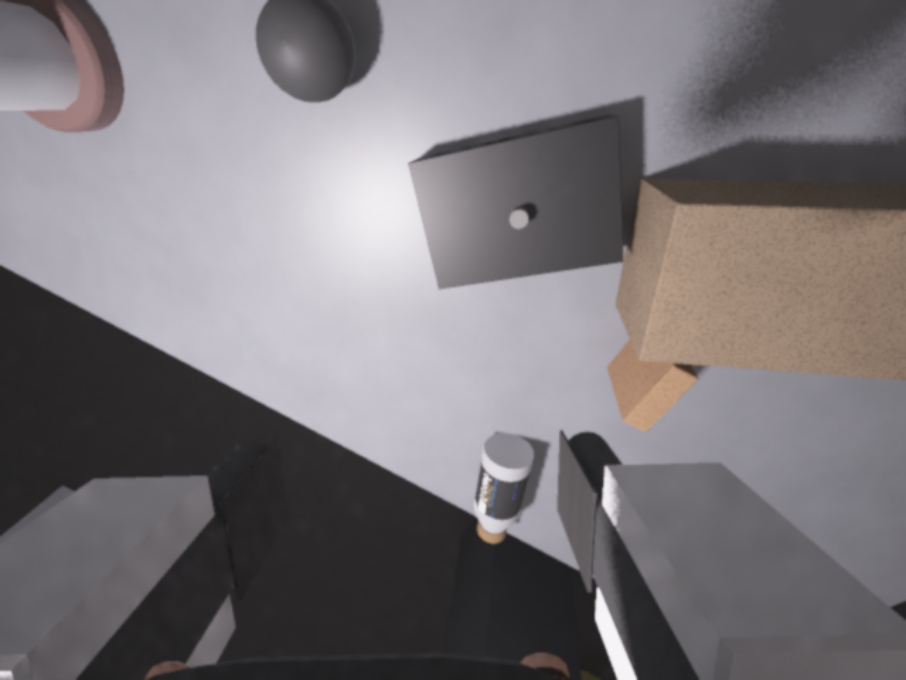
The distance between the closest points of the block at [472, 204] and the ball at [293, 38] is 58 mm.
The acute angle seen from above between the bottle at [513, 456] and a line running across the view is 85°.
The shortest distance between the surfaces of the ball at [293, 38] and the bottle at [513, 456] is 298 mm.
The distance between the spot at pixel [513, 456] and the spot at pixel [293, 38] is 339 mm.
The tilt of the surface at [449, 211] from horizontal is 0°.
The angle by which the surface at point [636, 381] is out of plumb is 0°.
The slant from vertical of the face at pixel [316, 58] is 54°.
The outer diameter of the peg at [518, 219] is 12 mm.
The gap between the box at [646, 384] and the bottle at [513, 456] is 101 mm.
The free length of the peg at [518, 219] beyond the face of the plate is 11 mm.
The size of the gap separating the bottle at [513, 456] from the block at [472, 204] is 160 mm.
